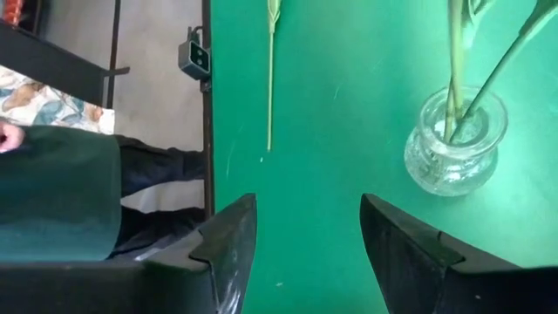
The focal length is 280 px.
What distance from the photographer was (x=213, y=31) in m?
0.499

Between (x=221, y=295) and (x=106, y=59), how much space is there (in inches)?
109.58

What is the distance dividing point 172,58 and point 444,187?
2.029 meters

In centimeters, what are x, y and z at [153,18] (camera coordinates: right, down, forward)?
(-98.9, -107.4, 213.3)

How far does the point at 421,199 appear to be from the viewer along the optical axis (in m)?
0.297

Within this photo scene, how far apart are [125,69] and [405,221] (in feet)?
8.198

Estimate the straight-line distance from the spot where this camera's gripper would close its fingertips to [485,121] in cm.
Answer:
13.7

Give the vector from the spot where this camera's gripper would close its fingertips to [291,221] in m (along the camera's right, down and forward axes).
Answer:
(0.000, 0.060, 0.247)

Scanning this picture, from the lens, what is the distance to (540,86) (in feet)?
0.897

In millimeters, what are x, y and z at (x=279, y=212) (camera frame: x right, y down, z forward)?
(-5, 69, 366)

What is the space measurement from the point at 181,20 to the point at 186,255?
2.261 meters

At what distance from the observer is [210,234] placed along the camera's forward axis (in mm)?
71

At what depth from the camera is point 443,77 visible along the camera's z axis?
31.6cm

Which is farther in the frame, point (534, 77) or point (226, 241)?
point (534, 77)

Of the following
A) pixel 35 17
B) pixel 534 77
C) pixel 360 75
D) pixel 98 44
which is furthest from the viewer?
pixel 35 17

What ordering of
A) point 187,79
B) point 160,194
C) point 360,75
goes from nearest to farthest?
point 360,75, point 160,194, point 187,79

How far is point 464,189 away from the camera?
24.9 centimetres

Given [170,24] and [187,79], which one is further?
[170,24]

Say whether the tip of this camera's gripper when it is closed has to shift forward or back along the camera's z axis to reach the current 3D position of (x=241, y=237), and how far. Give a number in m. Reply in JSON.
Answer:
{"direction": "back", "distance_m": 0.029}

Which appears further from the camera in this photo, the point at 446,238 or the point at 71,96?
the point at 71,96

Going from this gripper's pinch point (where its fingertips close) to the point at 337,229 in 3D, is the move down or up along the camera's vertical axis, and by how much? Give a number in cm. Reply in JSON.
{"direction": "down", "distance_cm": 6.4}

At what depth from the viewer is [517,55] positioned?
28.8 centimetres

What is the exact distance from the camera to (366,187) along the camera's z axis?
12.79 inches

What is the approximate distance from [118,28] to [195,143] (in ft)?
4.972

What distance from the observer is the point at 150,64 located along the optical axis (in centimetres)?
201.1

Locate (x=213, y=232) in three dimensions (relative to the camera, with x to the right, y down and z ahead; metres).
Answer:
(-0.018, 0.019, 0.072)
